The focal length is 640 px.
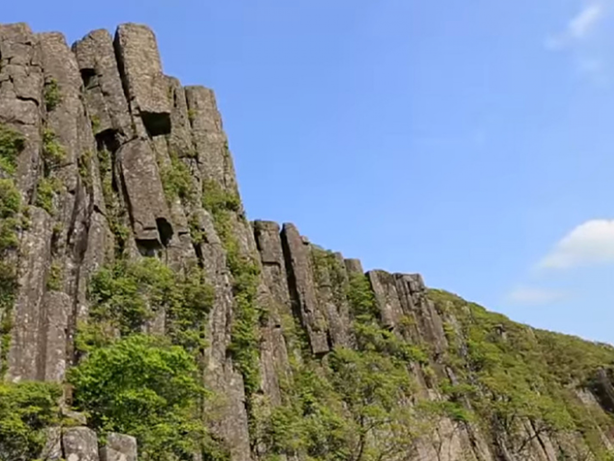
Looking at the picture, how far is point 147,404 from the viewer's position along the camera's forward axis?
68.8 feet

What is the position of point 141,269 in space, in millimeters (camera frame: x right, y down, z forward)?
(-7251, 1728, 28322)

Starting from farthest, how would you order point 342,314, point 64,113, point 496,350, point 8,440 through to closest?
point 496,350 > point 342,314 > point 64,113 > point 8,440

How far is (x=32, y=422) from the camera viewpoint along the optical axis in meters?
16.8

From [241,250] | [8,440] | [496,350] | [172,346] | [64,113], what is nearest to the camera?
[8,440]

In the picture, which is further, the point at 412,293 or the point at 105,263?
the point at 412,293

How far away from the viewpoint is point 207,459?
25226 millimetres

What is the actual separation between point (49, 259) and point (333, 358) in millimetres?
25062

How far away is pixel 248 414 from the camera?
98.4ft

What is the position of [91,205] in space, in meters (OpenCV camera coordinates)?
(-9.54, -1.09, 28.66)

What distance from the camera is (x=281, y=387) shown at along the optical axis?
35.5 m

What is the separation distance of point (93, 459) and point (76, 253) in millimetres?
12670

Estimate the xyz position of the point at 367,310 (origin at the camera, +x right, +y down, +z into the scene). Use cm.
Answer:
(504, 663, 5336)

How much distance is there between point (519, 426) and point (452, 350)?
8398 millimetres

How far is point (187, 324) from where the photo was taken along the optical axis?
1131 inches

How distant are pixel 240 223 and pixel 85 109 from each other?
1168cm

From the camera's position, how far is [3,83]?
2901 centimetres

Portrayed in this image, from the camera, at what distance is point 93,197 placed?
95.1 feet

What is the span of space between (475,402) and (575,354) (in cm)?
2311

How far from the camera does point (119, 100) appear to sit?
3513 cm

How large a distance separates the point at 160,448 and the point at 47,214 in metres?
10.2

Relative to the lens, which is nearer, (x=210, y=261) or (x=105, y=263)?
(x=105, y=263)

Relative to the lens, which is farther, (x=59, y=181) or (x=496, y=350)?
(x=496, y=350)
